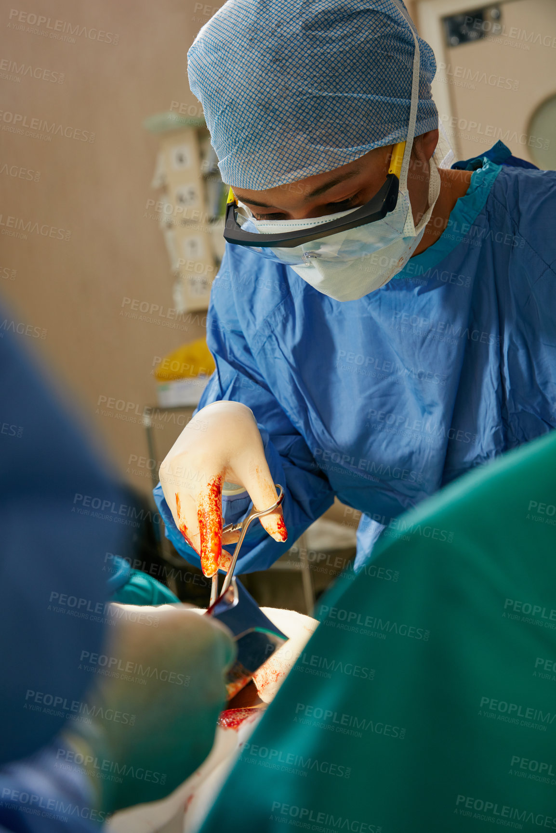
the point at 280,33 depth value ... 25 inches.
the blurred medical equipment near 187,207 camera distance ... 74 inches.
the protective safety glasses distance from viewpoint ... 26 inches.
